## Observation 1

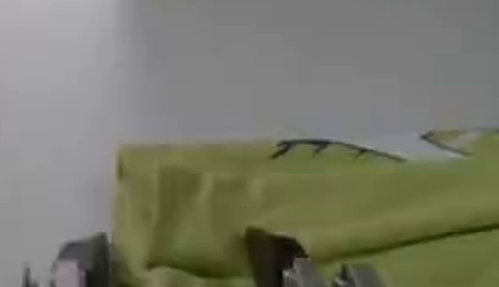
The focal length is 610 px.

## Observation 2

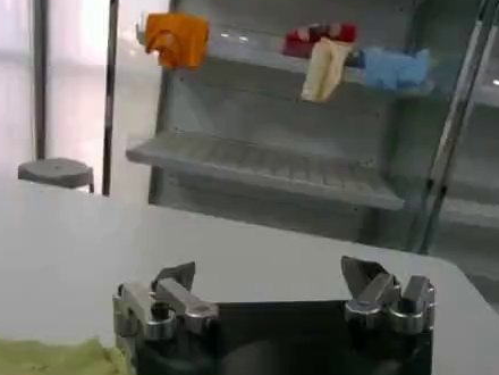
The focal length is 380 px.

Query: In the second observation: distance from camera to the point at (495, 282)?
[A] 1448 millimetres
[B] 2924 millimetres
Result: A
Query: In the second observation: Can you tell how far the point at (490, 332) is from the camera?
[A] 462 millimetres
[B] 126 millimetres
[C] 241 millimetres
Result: A
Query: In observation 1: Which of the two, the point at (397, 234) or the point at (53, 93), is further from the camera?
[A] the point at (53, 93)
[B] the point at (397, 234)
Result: A
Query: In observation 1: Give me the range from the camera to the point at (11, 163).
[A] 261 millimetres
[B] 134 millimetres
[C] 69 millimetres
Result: A
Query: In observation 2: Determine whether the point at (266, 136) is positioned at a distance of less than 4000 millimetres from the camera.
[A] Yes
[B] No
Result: A
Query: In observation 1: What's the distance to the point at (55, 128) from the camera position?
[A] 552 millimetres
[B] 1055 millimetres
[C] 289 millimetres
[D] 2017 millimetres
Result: C
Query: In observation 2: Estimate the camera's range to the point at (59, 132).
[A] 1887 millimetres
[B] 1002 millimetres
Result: A
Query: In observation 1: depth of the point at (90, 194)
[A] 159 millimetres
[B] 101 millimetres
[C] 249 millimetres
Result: C
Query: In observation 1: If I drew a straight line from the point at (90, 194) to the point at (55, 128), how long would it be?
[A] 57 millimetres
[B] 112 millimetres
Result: A
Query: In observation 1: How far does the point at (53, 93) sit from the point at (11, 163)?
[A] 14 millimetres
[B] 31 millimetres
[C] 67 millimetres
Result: C
